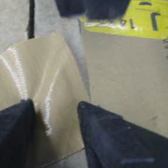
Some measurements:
1. what depth is the spot at pixel (73, 32) at
203 millimetres
2. Between the spot at pixel (78, 164) and the yellow sticker located at (131, 18), which is at greater depth?
the yellow sticker located at (131, 18)
3. Seen from the camera, which is farther off, the tape located at (23, 77) or the spot at pixel (43, 14)?
the spot at pixel (43, 14)
4. Camera distance of the spot at pixel (69, 53)?
187 millimetres
5. Can you measure the yellow sticker located at (131, 18) to the spot at pixel (69, 53)?
50 millimetres
6. Quick one: the spot at pixel (49, 121) nearer the lens than the spot at pixel (78, 60)? Write 1 for yes and 0 for no.
1
7. What distance separates the spot at pixel (41, 61) from the camera?
181 millimetres
8. What is the true 3D distance from the spot at pixel (41, 61) to the tape located at (23, 77)?
12 millimetres
